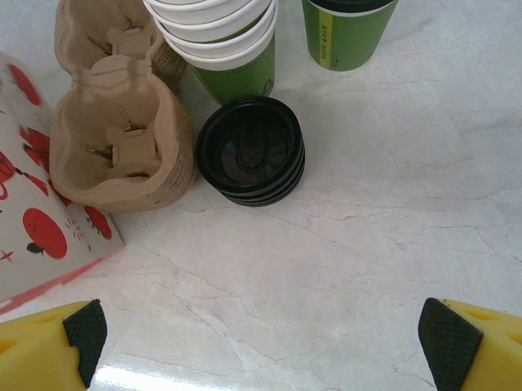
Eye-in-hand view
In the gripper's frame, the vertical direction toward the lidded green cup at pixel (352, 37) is up.
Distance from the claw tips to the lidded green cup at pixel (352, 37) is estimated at 9.6 inches.
